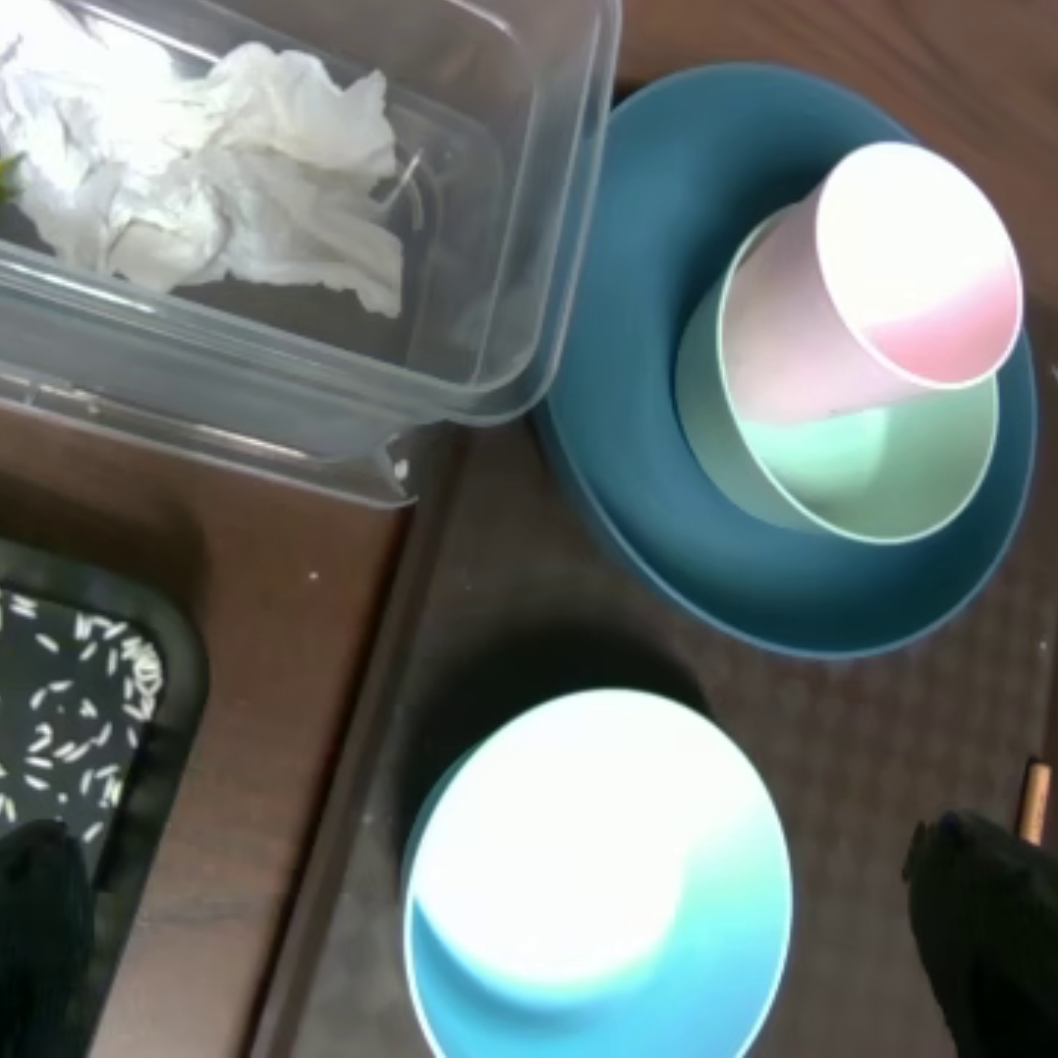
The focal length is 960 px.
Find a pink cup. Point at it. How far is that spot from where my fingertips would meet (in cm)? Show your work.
Where the fingertips would meet: pixel (484, 867), depth ≈ 9.5 cm
Pink cup: pixel (876, 296), depth ≈ 30.7 cm
Ahead = object depth - fingertip depth = 30.7 - 9.5 = 21.2 cm
Right of the fingertips ≈ 12.4 cm
Down from the fingertips ≈ -10.9 cm
Distance = √(ahead² + right² + down²) = √(21.2² + 12.4² + (-10.9)²) = 26.9 cm
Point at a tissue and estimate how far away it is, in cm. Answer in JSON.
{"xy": [195, 178], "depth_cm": 26.6}
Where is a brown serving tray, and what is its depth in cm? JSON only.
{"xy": [894, 738], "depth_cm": 36.7}
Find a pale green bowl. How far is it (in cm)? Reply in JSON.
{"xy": [870, 478], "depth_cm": 34.7}
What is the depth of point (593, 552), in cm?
33.0
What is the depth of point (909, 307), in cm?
30.7
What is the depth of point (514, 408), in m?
0.214
